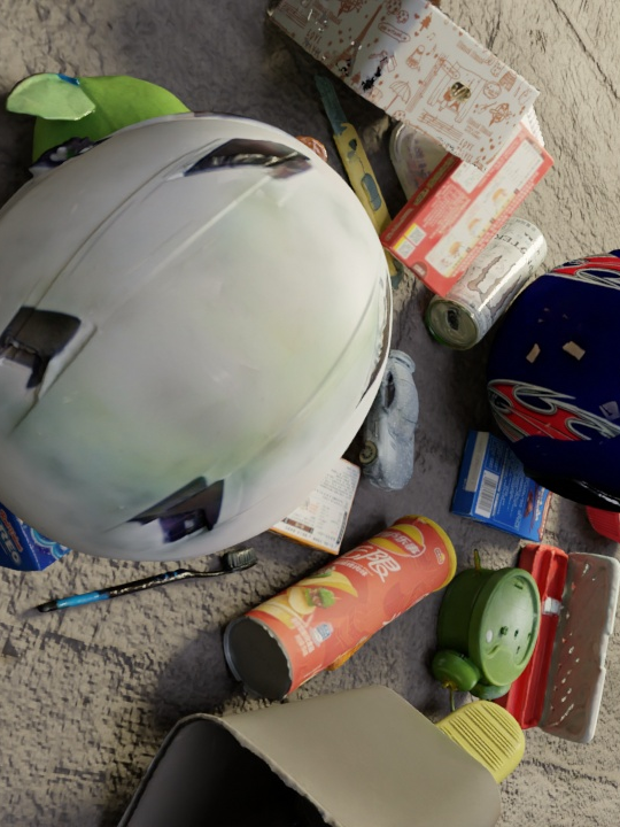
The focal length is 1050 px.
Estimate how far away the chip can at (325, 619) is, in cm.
84.9
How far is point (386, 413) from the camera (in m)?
0.872
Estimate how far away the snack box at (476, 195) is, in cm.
88.8
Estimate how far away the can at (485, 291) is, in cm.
98.7
